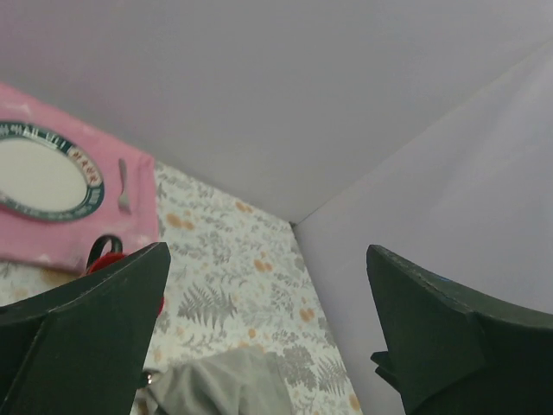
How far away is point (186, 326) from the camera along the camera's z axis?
593mm

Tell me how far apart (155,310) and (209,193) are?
2.623 ft

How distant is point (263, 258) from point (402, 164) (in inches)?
20.38

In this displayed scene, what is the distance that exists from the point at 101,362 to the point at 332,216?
1092 mm

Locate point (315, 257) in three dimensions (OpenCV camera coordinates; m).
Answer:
(0.154, 0.156, 1.136)

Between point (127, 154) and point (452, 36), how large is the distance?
81.5 centimetres

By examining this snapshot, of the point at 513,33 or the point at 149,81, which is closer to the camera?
the point at 149,81

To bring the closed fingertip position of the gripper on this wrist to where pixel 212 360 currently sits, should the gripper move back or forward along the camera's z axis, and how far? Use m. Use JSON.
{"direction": "forward", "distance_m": 0.430}

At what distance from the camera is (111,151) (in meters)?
0.715

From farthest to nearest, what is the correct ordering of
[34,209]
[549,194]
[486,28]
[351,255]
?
[351,255] > [486,28] > [549,194] > [34,209]

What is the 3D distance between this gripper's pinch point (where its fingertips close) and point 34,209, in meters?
0.491

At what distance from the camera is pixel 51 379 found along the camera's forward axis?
7.1 cm

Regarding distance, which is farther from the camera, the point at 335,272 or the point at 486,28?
the point at 335,272

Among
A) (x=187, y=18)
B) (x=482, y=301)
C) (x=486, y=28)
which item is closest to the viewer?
(x=482, y=301)

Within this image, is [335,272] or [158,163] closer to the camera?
[158,163]

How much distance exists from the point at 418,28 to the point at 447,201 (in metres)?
0.442

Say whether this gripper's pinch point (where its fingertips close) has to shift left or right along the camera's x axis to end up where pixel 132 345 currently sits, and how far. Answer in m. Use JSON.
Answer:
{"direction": "left", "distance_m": 0.044}

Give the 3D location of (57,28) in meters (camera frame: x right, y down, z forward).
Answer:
(-0.371, -0.318, 0.586)

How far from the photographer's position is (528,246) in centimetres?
75.8

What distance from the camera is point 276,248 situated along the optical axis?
1.018 m

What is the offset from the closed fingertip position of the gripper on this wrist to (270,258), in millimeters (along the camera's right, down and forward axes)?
(5, 117, 801)

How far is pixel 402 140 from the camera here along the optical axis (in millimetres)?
1043

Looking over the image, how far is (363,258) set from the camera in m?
1.019

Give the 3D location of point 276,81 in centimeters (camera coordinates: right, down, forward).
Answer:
(1.5, -29.6, 77.6)

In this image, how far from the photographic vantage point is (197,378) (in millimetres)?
470

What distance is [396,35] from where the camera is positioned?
76.8 cm

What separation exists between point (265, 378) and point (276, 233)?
48.9 centimetres
